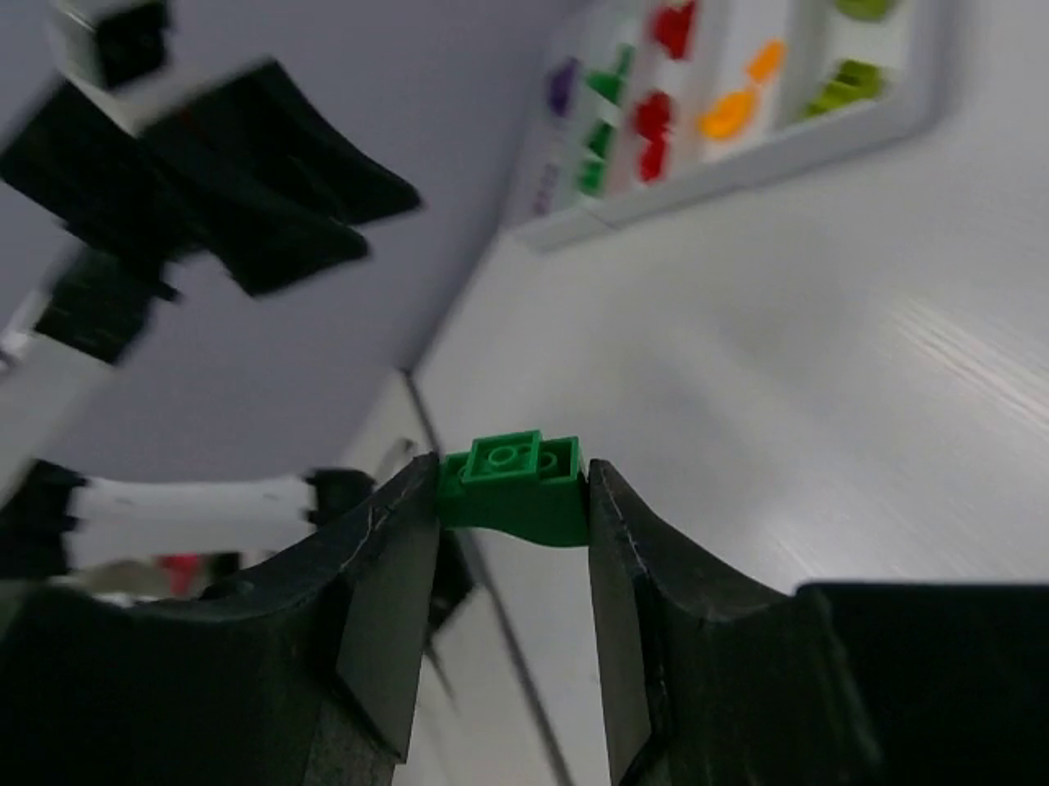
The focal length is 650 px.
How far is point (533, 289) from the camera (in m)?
0.670
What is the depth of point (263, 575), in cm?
8.0
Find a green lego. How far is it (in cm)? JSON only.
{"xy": [518, 487], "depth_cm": 13.6}
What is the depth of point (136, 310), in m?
0.388
